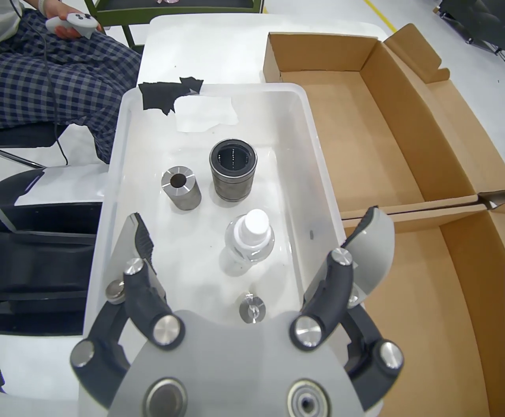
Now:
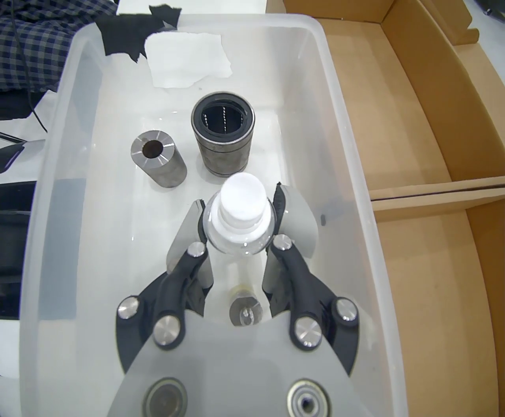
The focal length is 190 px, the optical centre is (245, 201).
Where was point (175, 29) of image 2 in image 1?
[198, 93]
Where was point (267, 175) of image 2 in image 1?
[267, 200]
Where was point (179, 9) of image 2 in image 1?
[201, 80]
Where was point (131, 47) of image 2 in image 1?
[164, 105]
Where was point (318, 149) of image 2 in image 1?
[305, 180]
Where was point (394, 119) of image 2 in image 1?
[371, 152]
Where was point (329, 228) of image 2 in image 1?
[316, 242]
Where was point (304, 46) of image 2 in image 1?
[293, 104]
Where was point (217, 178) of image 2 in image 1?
[226, 202]
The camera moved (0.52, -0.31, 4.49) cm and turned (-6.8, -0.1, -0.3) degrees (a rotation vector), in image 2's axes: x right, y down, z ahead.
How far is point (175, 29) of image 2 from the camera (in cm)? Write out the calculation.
Same point in image 1: (198, 93)
Lens distortion: too large to triangulate
Depth ≈ 14.2 cm
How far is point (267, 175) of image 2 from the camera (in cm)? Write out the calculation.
Same point in image 1: (267, 200)
Lens distortion: small
Corrected for the turn = (267, 200) rotated by (6.8, 0.1, 0.3) degrees = (268, 177)
Shift in y = 177 - 175 = 2 px, too small to triangulate
Depth ≈ 21.6 cm
